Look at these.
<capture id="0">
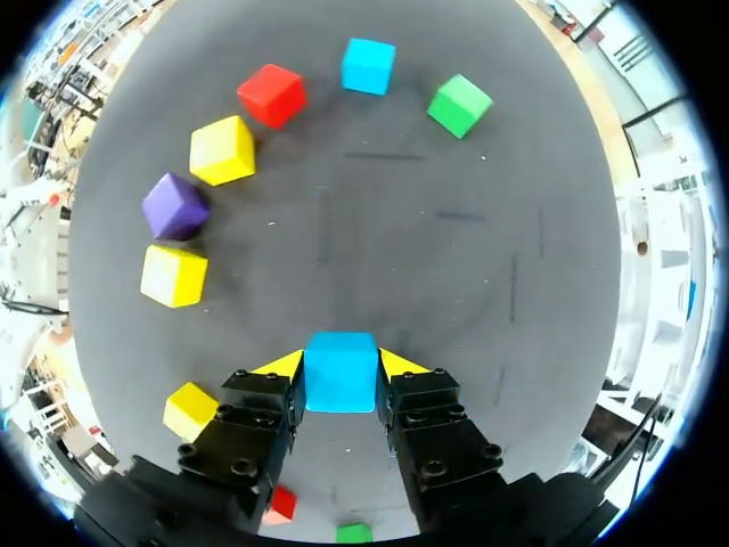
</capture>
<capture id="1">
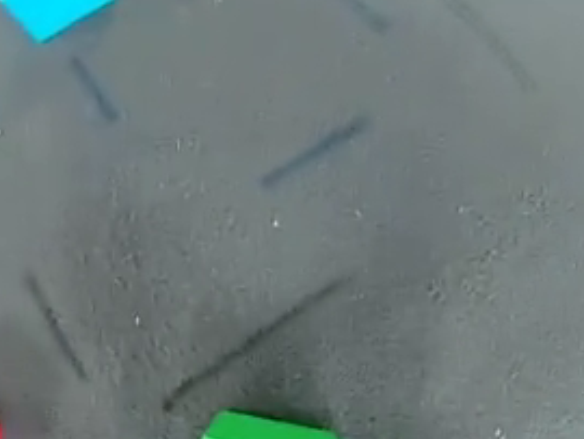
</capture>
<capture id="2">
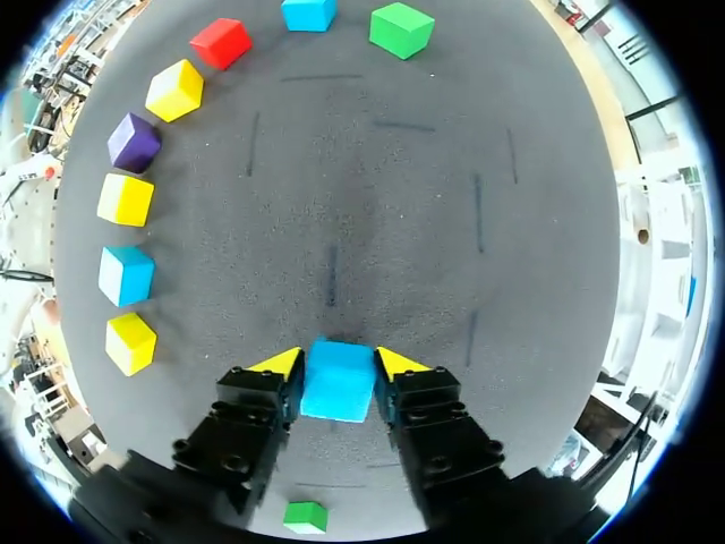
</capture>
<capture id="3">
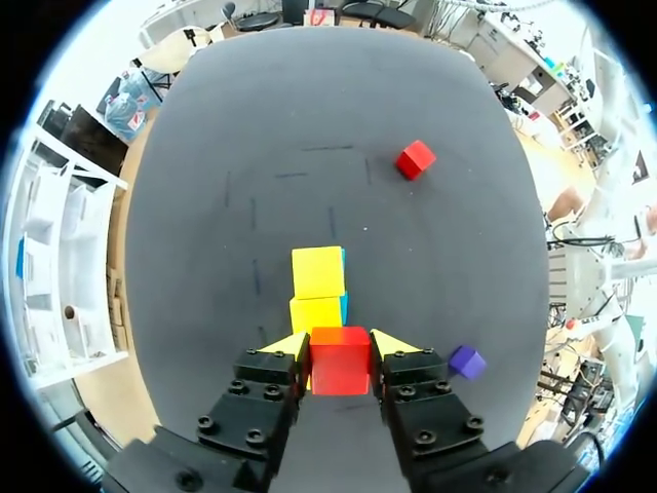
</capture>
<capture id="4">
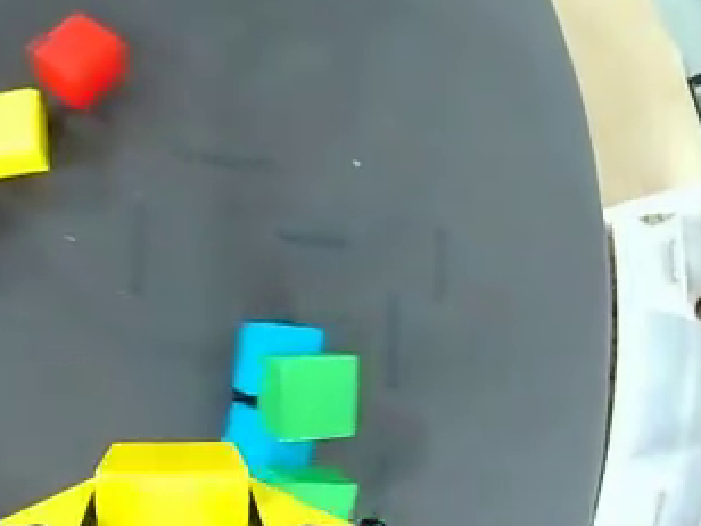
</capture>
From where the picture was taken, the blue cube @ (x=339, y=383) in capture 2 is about 0.091 meters away.
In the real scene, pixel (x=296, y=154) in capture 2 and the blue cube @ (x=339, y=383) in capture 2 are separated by 0.115 meters, point to point.
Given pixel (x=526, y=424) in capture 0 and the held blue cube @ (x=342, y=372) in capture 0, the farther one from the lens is pixel (x=526, y=424) in capture 0.
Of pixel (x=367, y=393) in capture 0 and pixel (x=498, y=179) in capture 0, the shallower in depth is pixel (x=367, y=393) in capture 0.
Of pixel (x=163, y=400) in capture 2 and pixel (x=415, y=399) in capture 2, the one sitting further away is pixel (x=163, y=400) in capture 2.
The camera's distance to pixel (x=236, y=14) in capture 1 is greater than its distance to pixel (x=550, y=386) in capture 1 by 0.025 meters.
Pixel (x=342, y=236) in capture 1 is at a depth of 0.118 meters.
